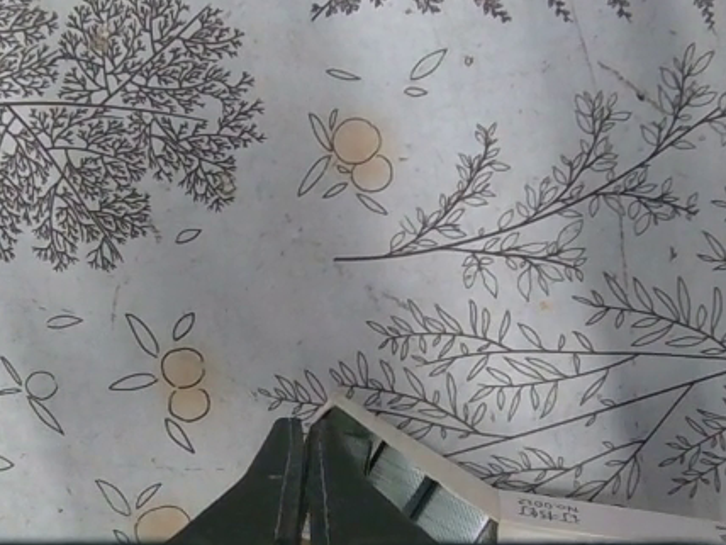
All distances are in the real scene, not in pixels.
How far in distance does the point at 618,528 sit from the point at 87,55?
0.15 metres

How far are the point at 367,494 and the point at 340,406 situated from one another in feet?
0.21

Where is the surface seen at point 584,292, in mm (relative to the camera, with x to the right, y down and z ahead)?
(47, 5, 160)

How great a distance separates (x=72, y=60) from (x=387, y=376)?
9.5 centimetres

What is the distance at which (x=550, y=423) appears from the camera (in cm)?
16.0

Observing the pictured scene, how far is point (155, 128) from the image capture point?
155 mm

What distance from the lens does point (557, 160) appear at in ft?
0.52

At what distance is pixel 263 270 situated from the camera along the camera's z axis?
15.7 cm

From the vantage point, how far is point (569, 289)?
6.31 inches

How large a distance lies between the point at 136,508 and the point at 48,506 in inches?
0.78

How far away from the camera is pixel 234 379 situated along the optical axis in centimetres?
15.7

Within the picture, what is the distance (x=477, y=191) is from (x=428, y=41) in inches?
1.29

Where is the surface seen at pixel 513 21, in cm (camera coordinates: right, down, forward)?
(3.1, -5.2, 15.9)

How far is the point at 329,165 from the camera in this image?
15.7cm

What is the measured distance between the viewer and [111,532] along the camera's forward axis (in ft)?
0.51

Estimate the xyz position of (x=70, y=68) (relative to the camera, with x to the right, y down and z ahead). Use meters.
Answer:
(-0.062, -0.043, 0.154)

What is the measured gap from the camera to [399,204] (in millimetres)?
158
